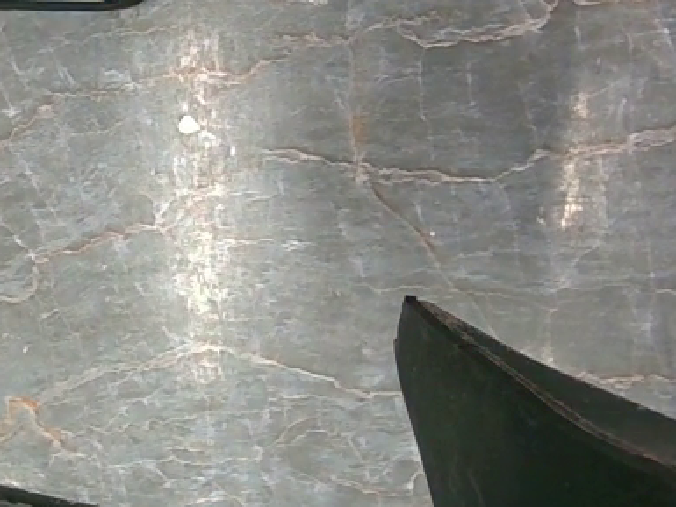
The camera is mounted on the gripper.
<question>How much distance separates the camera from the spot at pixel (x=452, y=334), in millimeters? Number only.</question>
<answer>128</answer>
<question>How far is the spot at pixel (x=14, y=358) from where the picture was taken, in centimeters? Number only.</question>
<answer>27.5</answer>
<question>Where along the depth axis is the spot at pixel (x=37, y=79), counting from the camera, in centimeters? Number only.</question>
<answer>24.3</answer>
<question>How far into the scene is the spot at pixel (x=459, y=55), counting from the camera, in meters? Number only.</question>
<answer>0.222</answer>
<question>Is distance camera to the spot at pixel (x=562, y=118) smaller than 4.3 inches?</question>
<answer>No.</answer>
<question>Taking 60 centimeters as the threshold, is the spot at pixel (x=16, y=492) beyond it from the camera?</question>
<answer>No.</answer>
